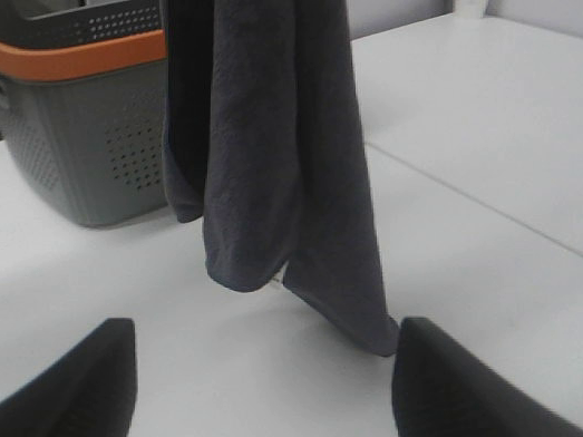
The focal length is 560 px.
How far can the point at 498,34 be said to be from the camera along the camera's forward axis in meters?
0.809

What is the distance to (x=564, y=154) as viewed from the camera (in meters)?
0.564

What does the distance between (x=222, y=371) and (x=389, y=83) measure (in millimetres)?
438

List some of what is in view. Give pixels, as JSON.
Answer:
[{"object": "towel", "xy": [271, 132]}]

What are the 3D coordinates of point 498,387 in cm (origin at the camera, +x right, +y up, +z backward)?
(3.3, -2.7, -9.1)

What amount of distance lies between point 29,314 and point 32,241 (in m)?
0.082

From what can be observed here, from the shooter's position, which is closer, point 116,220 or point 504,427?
point 504,427

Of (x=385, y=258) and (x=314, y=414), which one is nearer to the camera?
(x=314, y=414)

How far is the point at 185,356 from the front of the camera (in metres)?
0.375

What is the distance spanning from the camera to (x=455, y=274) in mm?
438

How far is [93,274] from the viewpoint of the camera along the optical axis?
0.432 meters

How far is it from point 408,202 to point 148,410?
283 millimetres

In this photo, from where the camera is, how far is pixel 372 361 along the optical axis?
374mm

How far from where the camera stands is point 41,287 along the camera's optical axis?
42.2 cm

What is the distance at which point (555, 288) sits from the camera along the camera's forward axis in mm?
430

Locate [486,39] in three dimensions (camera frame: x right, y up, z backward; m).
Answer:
(0.270, 0.248, -0.790)

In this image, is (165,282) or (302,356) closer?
(302,356)

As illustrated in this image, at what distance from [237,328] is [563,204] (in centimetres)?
31.2
